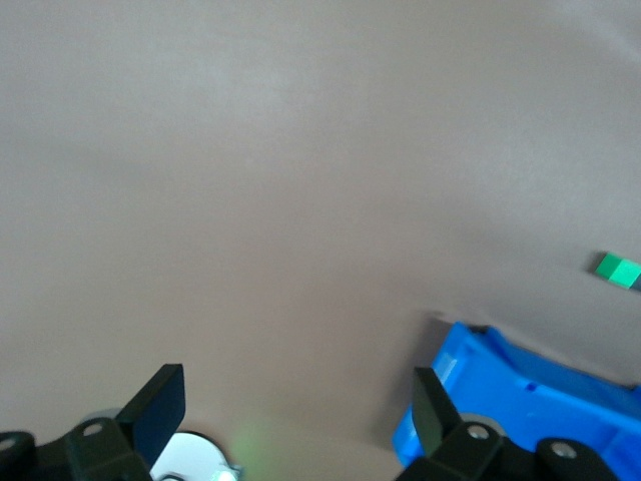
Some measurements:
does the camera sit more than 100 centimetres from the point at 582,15 No.
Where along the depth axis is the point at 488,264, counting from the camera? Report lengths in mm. 602 millimetres.
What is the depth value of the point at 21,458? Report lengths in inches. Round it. 4 inches or so.
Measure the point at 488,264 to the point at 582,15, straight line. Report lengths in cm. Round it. Straight line: 36 centimetres.
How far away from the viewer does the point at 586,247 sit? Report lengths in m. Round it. It's 0.58 metres away.
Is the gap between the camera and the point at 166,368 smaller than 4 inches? No.
